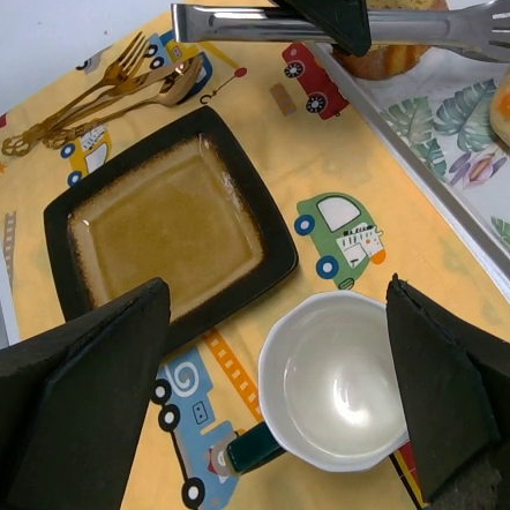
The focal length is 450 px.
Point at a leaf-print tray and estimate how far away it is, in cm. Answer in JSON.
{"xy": [470, 187], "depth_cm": 34.8}
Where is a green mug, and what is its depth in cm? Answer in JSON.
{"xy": [331, 382], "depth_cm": 24.3}
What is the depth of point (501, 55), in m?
0.318
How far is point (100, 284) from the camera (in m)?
0.396
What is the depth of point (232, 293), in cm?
34.8
